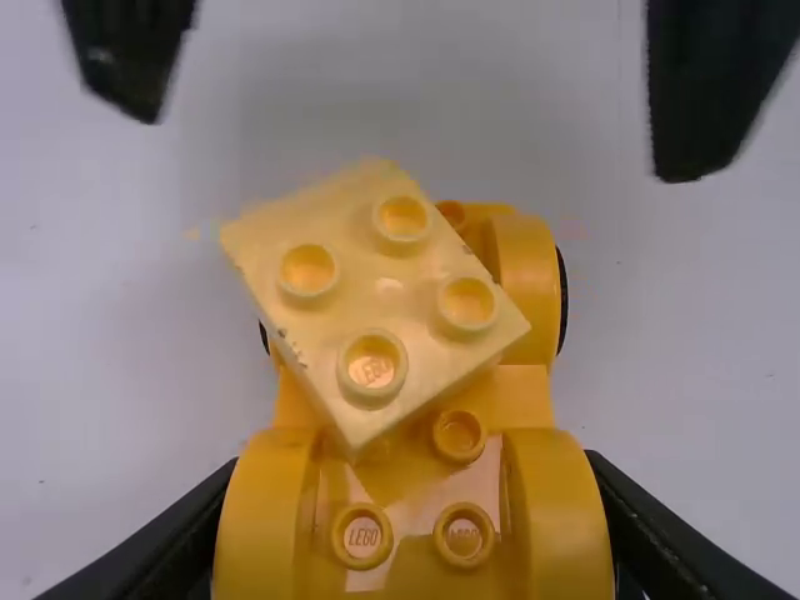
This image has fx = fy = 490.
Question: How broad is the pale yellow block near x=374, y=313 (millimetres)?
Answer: 33 mm

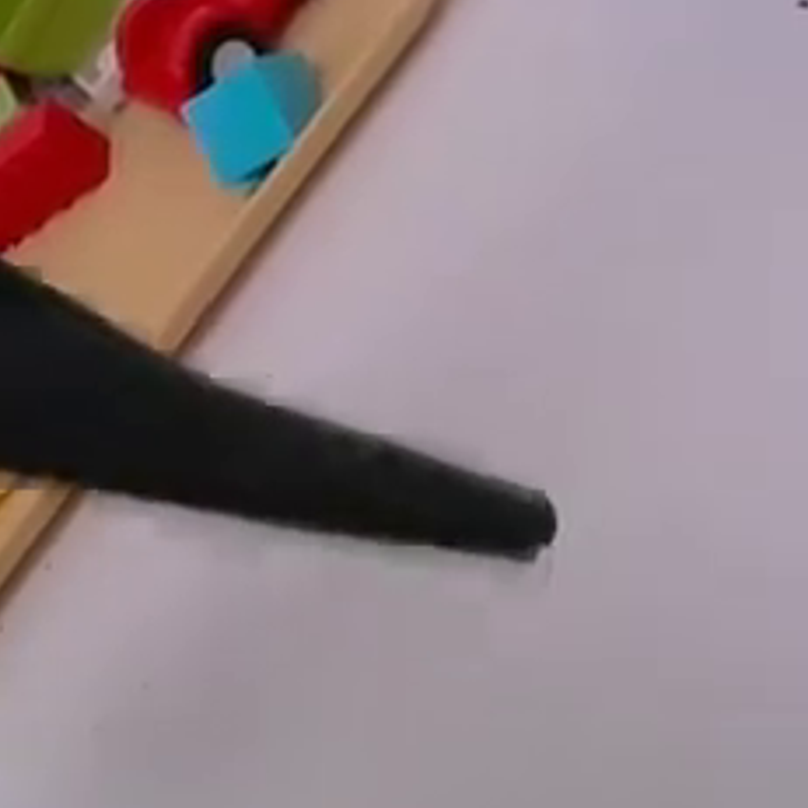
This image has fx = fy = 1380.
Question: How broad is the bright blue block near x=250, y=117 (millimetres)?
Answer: 43 mm

